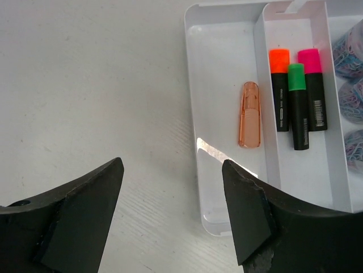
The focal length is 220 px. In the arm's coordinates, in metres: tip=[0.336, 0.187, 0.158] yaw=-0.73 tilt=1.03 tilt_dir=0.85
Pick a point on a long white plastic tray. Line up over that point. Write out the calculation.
Long white plastic tray: pixel (218, 62)
Going straight down, the gripper lands at: (178, 167)
Gap right in the image: about 0.053 m
Gap up in the image: about 0.140 m
Image right, in the arm's axes = (cos(yaw), sin(yaw)) = (cos(-0.73), sin(-0.73)) = (0.745, -0.667)
Image up, in the arm's axes = (-sin(yaw), cos(yaw)) = (0.667, 0.745)
Move = gap right * image right + gap up * image up = 0.053 * (0.745, -0.667) + 0.140 * (0.667, 0.745) = (0.133, 0.069) m
New position = tip + move = (0.336, 0.187) + (0.133, 0.069) = (0.469, 0.256) m
Distance to move = sqrt(0.133^2 + 0.069^2) = 0.150 m
Already lined up (within 0.02 m)? 0.150 >= 0.02, so no
